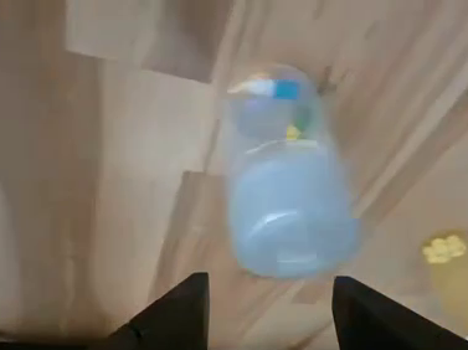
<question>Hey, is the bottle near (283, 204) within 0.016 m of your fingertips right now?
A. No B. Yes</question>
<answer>A</answer>
